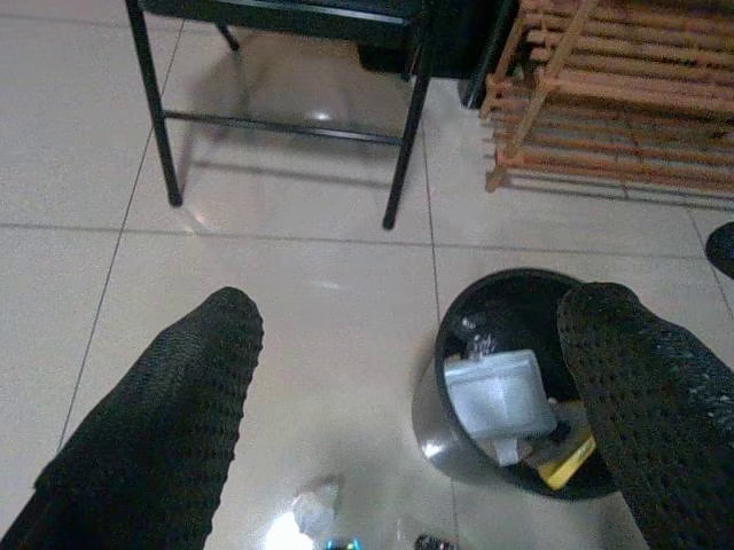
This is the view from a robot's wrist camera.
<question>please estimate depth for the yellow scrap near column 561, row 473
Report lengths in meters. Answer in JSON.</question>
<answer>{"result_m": 0.481}</answer>
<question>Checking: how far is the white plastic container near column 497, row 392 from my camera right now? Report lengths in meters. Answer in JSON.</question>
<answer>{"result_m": 0.635}</answer>
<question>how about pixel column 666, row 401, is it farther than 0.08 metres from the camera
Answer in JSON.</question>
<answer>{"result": false}</answer>
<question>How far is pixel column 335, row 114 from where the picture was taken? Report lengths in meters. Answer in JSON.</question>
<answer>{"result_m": 0.976}</answer>
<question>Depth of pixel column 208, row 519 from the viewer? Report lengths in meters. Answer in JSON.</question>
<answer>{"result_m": 0.072}</answer>
